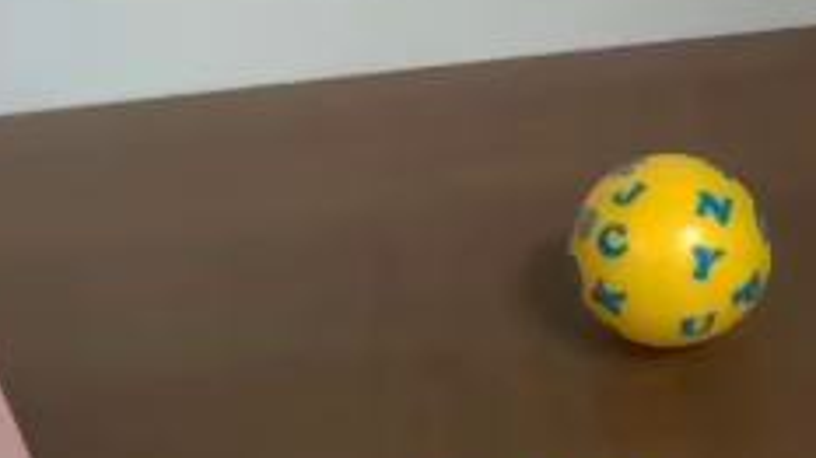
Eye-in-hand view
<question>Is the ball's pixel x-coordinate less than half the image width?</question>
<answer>no</answer>
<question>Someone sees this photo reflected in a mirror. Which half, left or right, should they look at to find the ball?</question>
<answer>left</answer>
